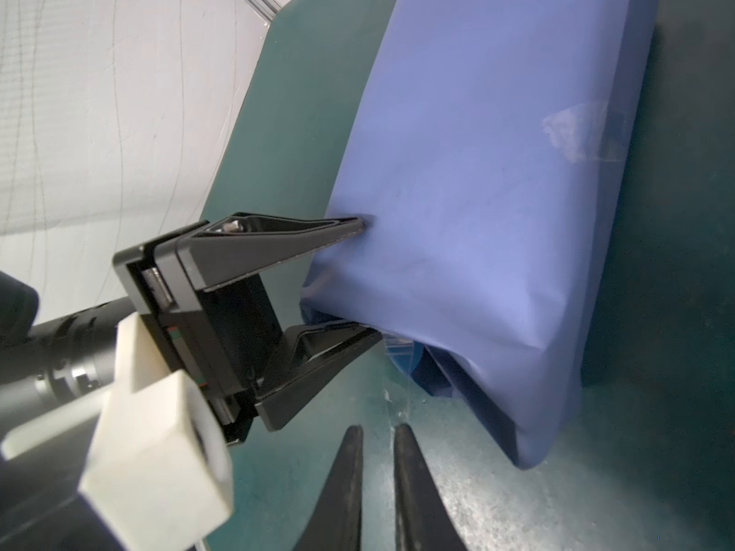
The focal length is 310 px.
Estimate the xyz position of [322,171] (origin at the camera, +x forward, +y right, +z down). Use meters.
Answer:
(0.346, -0.049, -0.110)

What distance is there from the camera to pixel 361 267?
14.9cm

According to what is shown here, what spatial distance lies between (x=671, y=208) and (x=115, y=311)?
0.874 feet

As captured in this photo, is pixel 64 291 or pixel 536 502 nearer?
pixel 536 502

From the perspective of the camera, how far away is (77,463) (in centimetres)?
7.6

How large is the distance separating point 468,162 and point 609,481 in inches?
5.44

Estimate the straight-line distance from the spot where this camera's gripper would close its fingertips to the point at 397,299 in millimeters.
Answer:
52

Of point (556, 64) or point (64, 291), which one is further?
point (64, 291)

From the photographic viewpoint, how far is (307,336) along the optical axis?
0.585 feet

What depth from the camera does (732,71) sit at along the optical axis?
133 mm

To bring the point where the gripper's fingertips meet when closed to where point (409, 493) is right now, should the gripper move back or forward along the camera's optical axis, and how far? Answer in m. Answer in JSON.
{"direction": "back", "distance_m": 0.022}

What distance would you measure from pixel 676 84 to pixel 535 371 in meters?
0.164

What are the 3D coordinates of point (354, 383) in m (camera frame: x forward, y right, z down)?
(0.237, -0.008, 0.076)

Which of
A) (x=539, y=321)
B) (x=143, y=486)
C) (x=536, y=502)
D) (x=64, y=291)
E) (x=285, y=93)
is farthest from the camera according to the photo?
(x=64, y=291)

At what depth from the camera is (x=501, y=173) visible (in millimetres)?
115

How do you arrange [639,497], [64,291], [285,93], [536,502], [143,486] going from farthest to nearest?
[64,291] → [285,93] → [536,502] → [639,497] → [143,486]

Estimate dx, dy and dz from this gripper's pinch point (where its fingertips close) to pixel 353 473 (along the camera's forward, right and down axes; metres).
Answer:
(-0.016, -0.005, -0.001)

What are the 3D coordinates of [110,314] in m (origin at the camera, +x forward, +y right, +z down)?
(0.153, -0.124, 0.017)

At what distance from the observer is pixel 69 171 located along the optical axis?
1.647ft

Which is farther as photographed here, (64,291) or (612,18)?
(64,291)

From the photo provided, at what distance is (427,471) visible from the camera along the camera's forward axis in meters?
0.082

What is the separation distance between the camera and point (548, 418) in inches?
3.92

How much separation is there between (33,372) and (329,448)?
0.174m

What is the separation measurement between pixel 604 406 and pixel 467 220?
0.332 feet

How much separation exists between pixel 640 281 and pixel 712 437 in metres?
0.060

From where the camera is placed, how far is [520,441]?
0.101m

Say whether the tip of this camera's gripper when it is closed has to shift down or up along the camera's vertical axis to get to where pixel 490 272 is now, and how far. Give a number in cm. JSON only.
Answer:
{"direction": "up", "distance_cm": 4.8}
